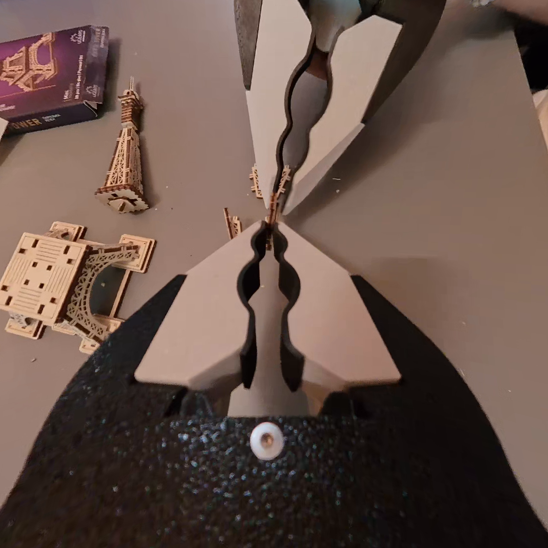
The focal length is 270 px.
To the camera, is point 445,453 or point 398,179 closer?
point 445,453

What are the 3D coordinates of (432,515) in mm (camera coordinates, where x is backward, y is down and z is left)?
(-45, 36, -24)

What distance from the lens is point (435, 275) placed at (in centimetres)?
17.6

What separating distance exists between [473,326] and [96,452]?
19.1cm

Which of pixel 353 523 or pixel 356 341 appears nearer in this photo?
pixel 353 523

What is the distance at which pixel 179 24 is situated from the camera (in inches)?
9.51

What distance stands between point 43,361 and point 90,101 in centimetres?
20.2

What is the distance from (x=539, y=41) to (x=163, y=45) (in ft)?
1.210

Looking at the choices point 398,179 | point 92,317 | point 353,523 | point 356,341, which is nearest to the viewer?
point 353,523

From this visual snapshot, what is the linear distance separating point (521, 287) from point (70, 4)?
0.473m

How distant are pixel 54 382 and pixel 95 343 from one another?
3.9cm

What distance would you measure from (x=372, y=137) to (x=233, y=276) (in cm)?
17.2

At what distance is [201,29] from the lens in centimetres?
23.8

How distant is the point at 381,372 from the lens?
0.068 metres

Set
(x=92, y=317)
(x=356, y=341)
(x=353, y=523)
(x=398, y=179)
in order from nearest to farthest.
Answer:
(x=353, y=523) < (x=356, y=341) < (x=92, y=317) < (x=398, y=179)

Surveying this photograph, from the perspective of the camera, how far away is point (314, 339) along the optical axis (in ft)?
0.249

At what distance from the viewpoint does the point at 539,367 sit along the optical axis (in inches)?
6.36

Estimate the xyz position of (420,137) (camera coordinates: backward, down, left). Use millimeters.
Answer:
(-197, -103, -109)

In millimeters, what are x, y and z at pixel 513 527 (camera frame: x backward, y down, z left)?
(-47, 40, -38)

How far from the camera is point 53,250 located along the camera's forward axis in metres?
0.161

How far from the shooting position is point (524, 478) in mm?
152

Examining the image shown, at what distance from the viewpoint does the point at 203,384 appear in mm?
66

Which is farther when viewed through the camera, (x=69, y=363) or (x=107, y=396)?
(x=69, y=363)
